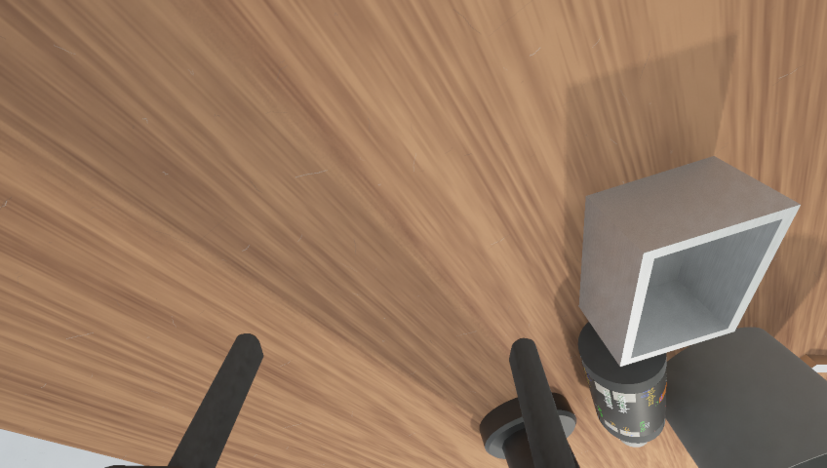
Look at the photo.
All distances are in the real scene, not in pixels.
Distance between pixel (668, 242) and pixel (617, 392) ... 13.6 cm
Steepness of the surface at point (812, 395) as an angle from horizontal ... 89°
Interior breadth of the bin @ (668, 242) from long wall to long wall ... 6.1 cm
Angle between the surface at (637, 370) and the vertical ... 0°
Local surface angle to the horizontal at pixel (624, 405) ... 30°
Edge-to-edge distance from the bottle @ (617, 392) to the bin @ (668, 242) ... 1.4 cm
